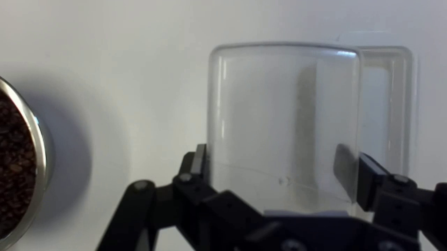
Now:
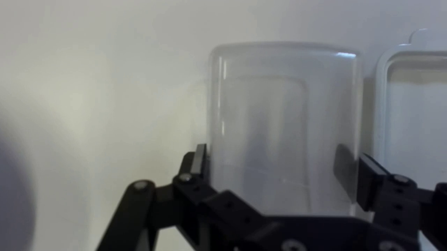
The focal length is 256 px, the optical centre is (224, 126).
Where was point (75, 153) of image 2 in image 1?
[120, 120]
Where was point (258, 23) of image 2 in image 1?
[245, 28]
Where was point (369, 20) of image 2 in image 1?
[320, 26]
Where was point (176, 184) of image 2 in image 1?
on the gripper
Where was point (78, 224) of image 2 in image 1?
[122, 170]
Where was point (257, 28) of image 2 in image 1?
[245, 31]
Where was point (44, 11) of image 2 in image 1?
[98, 21]
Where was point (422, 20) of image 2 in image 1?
[354, 25]
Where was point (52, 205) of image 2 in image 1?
[103, 157]
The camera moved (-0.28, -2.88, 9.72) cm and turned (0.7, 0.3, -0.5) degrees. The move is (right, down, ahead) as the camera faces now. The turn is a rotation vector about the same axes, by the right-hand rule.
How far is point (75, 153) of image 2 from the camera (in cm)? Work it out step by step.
In image 1: (120, 120)
Lens distortion: small
Without the rotation = (120, 120) rotated by (-0.7, -0.3, 0.5) degrees = (119, 122)
Disparity in x = 119 - 75 = 44 px
Pixels from centre = 119 - 224 = -105 px
Depth = (focal length × move right - pixels from centre × move ahead) / disparity = (256 × (-0.28) - (-105) × 9.72) / 44 = (-71.68 - (-1020.6)) / 44 = 948.92 / 44 = 21.6 cm
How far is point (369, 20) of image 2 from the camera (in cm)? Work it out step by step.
In image 1: (320, 26)
Lens distortion: small
Without the rotation = (320, 26) rotated by (-0.7, -0.3, 0.5) degrees = (319, 31)
Disparity in x = 319 - 369 = -50 px
Pixels from centre = 319 - 224 = 95 px
Depth = (focal length × move right - pixels from centre × move ahead) / disparity = (256 × (-0.28) - 95 × 9.72) / (-50) = (-71.68 - 923.4) / (-50) = -995.08 / (-50) = 19.9 cm
